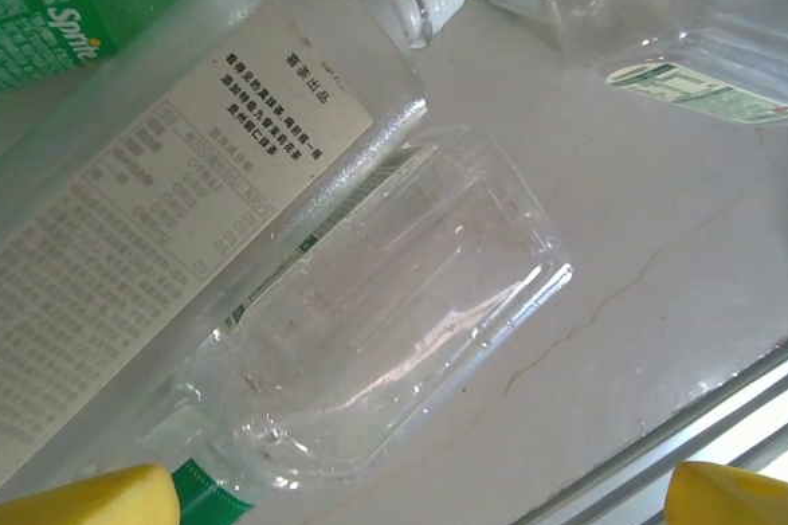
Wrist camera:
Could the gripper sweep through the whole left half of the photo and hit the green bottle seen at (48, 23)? Yes
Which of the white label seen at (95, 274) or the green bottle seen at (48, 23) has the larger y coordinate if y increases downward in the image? The white label
